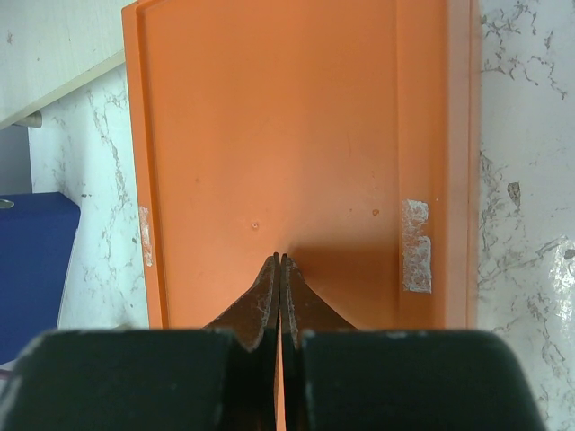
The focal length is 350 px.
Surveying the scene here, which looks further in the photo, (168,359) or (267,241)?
(267,241)

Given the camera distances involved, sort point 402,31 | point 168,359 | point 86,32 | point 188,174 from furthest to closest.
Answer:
point 86,32, point 188,174, point 402,31, point 168,359

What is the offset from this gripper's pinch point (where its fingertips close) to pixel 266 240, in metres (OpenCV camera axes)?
(-0.007, -0.010, 0.009)

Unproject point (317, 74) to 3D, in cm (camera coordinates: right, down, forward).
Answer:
(1.2, -5.4, 13.3)

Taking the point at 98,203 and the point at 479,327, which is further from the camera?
the point at 98,203

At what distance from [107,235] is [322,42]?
1.497ft

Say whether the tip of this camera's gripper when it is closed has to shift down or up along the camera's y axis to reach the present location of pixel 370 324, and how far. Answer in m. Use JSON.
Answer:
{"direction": "down", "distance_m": 0.021}

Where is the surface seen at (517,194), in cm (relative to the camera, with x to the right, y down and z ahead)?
(15.0, -1.4, 22.5)

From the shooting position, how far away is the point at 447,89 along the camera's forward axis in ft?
0.35

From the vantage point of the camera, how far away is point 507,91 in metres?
0.22

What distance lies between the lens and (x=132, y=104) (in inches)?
7.54

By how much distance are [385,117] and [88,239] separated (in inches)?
20.48

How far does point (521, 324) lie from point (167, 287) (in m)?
0.23

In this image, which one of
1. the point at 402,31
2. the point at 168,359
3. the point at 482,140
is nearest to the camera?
the point at 168,359

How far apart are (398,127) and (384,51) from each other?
27mm

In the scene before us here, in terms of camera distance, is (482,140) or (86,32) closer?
(482,140)

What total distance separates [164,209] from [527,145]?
0.22m

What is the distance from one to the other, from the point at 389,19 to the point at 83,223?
1.755 ft

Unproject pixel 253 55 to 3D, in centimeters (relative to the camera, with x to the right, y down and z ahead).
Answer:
(-1.4, -6.8, 14.8)

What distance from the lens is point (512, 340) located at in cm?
23.6

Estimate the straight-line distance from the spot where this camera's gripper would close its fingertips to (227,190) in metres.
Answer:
0.04

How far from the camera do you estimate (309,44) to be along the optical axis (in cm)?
13.4

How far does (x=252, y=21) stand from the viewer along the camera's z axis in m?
0.15

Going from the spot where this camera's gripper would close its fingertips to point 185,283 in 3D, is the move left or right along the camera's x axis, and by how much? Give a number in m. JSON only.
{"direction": "left", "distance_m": 0.053}

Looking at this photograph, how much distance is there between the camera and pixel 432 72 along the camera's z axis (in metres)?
0.11

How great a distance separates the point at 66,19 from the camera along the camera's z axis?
14.49 inches

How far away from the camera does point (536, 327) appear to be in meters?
0.23
